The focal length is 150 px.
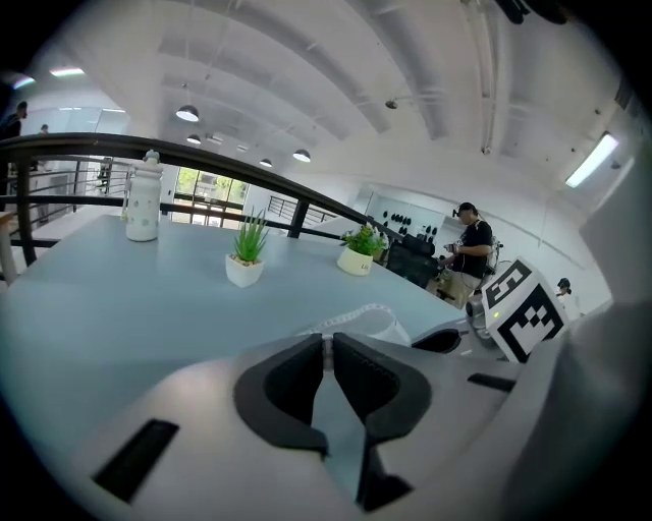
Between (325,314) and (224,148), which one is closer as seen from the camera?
(325,314)

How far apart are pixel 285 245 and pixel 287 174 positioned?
6160 millimetres

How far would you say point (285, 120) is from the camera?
3.495 meters

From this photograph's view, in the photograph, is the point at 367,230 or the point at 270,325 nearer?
the point at 270,325

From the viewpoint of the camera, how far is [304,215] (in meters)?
0.856

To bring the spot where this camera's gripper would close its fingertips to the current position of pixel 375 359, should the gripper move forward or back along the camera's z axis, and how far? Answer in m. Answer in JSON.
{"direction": "back", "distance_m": 0.044}

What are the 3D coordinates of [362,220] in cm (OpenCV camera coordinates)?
(29.5, -31.9, 124.3)

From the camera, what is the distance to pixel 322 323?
23.7 cm

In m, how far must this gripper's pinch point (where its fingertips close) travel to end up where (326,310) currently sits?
0.170

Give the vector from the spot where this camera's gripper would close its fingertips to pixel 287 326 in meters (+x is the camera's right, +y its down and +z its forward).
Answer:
(-0.063, 0.042, 0.094)

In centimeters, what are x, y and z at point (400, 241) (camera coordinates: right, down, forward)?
(82.1, -18.7, 160.3)

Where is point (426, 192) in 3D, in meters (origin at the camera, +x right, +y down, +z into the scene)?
(2.164, -1.431, 2.860)

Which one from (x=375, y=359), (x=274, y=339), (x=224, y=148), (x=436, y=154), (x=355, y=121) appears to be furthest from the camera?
(x=224, y=148)

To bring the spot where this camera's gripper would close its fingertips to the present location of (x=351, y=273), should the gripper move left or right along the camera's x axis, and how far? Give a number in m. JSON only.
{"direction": "right", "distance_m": 0.080}

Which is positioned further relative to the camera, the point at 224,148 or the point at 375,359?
the point at 224,148

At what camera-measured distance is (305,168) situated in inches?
209.59

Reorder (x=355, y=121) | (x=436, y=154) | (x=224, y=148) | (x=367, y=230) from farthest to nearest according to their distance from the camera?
(x=224, y=148) → (x=355, y=121) → (x=436, y=154) → (x=367, y=230)

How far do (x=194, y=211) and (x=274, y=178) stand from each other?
0.376m

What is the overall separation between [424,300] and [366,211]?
5.303 m

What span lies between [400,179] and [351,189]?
1.408 metres

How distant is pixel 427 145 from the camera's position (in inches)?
107.34

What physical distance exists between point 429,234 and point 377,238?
197.64 inches

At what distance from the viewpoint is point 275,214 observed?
5810 millimetres

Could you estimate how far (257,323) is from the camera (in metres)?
0.188

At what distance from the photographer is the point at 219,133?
362.4 cm

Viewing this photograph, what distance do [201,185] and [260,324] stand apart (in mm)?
6453

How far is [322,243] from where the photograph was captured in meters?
0.876
